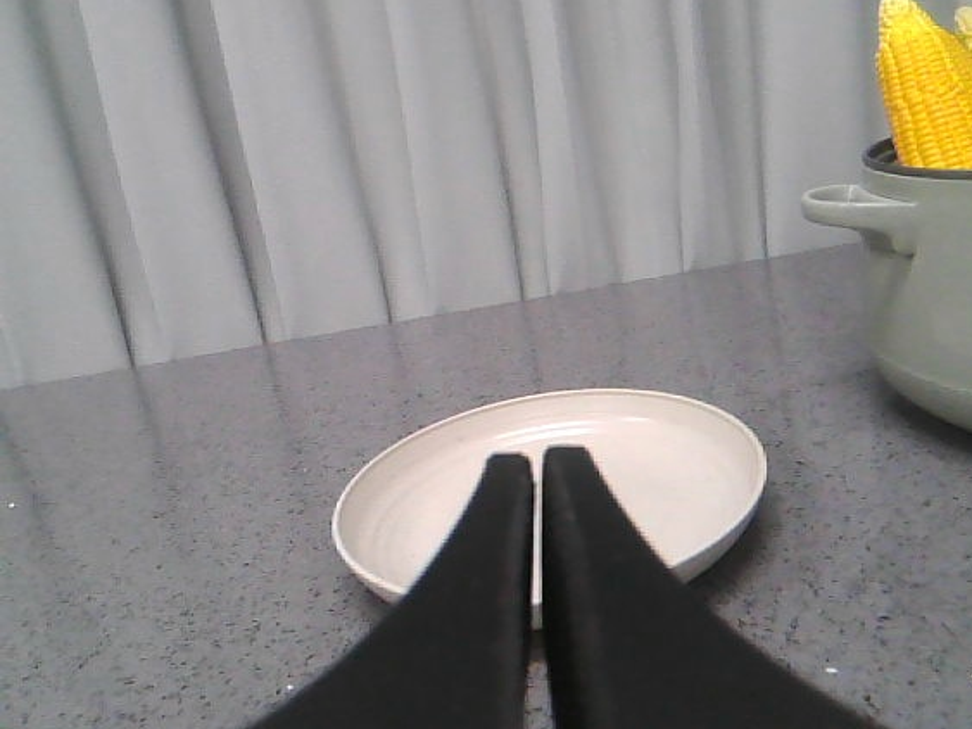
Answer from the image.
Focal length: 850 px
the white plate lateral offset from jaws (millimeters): right: 78
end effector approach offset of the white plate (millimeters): 256
